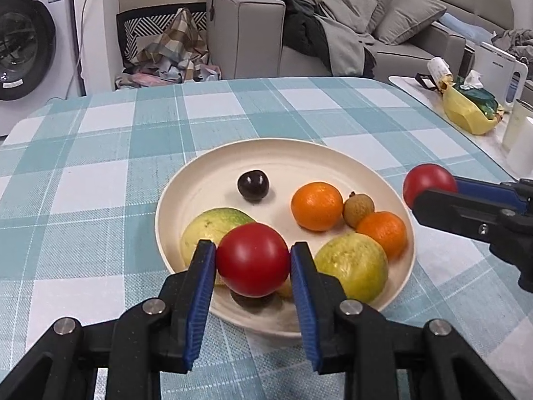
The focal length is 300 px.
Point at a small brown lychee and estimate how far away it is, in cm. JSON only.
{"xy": [358, 202], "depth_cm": 22.8}
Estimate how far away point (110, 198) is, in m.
0.253
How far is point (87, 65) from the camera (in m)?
1.113
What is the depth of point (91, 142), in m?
0.325
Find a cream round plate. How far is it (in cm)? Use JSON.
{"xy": [190, 177], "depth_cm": 25.3}
